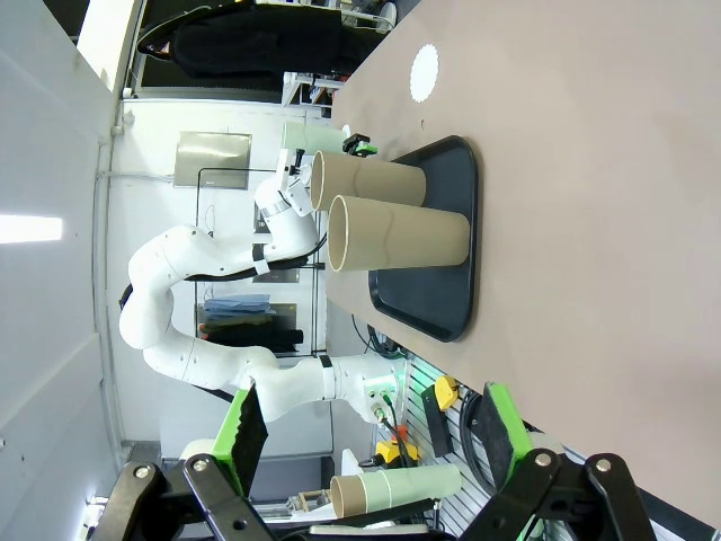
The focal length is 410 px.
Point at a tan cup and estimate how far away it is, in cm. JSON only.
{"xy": [339, 174], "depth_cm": 55.3}
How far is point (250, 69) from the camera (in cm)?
226.6
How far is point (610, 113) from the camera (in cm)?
27.4
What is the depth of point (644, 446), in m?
0.240
